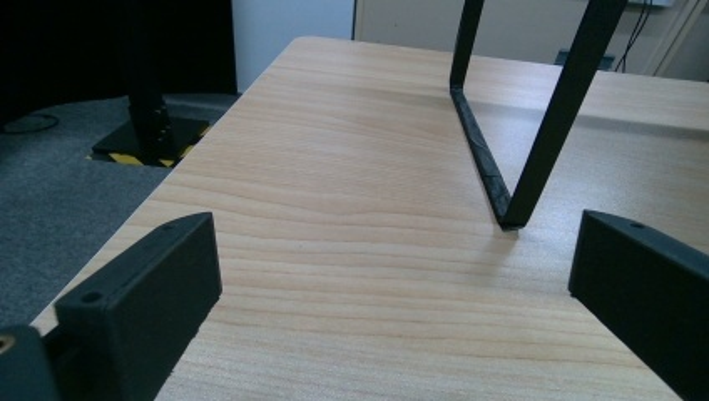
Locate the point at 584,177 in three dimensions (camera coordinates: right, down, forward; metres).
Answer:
(0.211, -0.021, 0.331)

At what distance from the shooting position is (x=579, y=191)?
1.023 feet

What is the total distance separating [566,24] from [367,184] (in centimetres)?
127.8

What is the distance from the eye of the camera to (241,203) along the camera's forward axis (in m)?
0.260

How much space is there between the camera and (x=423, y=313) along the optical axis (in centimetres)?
19.9

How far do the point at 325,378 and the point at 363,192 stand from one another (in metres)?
0.147

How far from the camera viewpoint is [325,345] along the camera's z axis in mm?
179

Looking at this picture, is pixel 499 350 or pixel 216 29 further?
pixel 216 29

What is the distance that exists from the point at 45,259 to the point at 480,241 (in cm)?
124.3

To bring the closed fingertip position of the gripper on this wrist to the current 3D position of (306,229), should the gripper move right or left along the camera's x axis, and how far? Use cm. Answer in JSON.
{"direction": "left", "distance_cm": 4.2}

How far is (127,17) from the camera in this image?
1.204m

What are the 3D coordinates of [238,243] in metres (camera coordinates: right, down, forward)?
(-0.073, 0.027, 0.228)

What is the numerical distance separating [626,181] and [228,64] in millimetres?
1888

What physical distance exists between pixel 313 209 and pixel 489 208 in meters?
0.135

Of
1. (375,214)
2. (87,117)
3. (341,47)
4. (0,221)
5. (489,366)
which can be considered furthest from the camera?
(87,117)

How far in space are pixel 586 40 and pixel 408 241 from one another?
15.1cm

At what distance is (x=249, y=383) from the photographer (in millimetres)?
161

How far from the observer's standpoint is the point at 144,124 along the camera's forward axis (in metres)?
1.439

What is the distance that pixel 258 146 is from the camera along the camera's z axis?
0.324 meters

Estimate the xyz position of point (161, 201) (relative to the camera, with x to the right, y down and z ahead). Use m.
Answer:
(-0.135, 0.000, 0.252)

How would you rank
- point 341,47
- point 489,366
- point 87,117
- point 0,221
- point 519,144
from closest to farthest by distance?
1. point 489,366
2. point 519,144
3. point 341,47
4. point 0,221
5. point 87,117

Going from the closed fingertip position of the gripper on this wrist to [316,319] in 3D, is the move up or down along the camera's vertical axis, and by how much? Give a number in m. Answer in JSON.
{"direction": "down", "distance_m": 0.055}

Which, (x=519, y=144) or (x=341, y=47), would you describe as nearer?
(x=519, y=144)

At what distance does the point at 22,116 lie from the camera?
5.338 ft

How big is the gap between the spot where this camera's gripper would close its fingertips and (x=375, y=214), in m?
0.150

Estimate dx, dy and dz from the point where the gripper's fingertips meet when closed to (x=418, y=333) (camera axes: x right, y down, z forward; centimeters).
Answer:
(2.4, 6.2, 7.6)

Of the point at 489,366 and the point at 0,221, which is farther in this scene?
the point at 0,221
